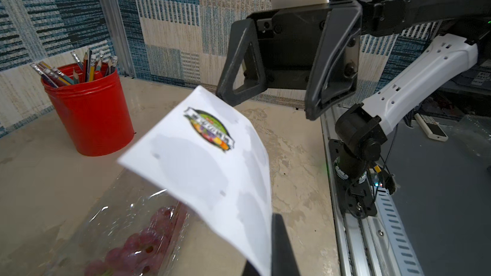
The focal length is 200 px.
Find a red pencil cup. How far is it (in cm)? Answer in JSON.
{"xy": [89, 105], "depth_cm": 36.6}
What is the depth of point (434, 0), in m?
0.259
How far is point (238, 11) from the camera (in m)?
0.613
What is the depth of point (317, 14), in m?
0.159
